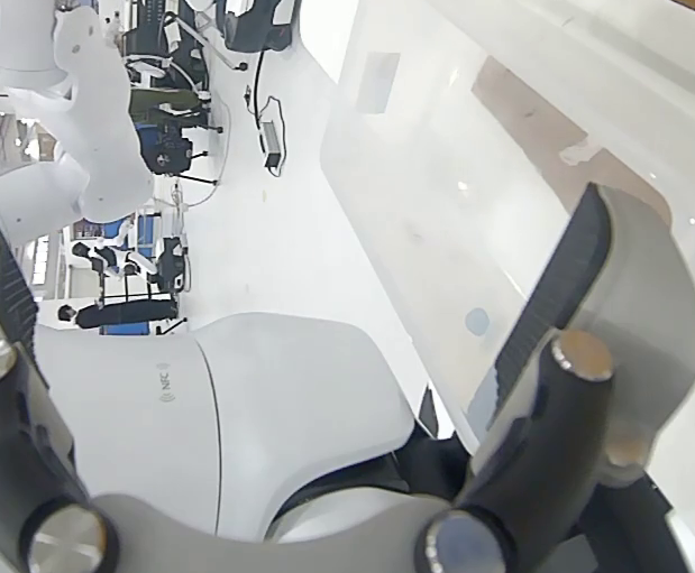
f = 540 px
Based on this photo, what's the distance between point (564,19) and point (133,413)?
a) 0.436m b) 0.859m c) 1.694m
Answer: a) 0.436m
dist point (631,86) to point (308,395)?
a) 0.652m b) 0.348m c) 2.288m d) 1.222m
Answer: b) 0.348m
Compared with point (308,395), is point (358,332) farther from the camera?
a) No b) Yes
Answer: b) Yes
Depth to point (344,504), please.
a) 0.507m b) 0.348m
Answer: a) 0.507m
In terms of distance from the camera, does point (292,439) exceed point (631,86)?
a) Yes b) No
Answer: a) Yes
